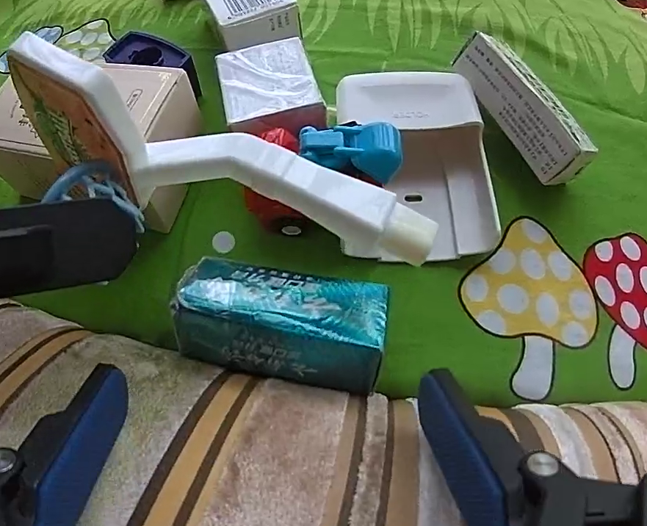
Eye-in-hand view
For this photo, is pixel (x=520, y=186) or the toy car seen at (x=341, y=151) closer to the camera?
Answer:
The toy car seen at (x=341, y=151).
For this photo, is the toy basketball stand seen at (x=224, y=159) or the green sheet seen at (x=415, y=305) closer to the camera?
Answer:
The toy basketball stand.
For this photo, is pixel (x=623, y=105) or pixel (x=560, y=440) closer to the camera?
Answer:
Pixel (x=560, y=440).
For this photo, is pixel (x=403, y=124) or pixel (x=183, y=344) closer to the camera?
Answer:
Pixel (x=183, y=344).
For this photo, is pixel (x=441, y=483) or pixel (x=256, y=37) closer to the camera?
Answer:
Pixel (x=441, y=483).
